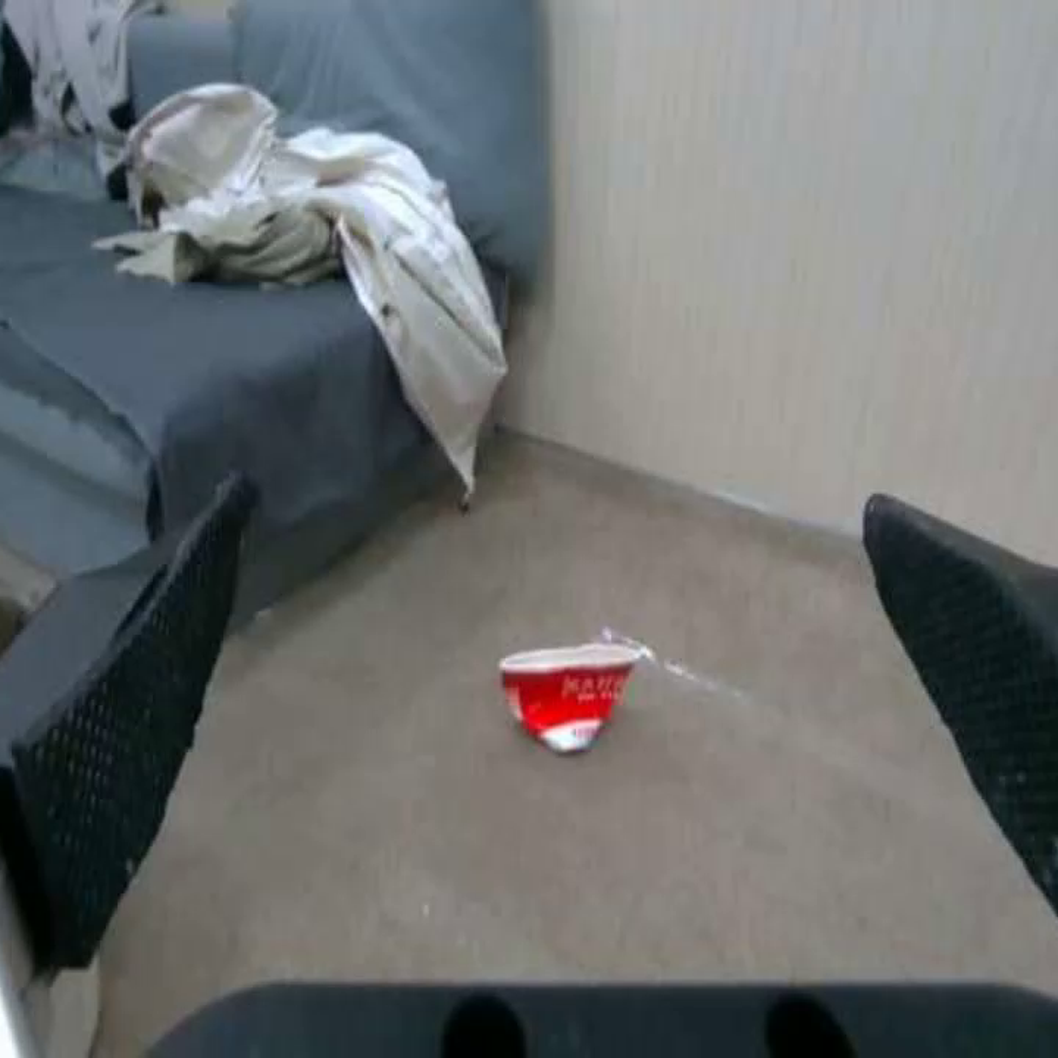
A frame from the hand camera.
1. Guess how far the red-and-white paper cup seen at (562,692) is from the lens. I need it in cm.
~79.5 centimeters
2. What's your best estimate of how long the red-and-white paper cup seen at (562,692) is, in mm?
~125 millimeters
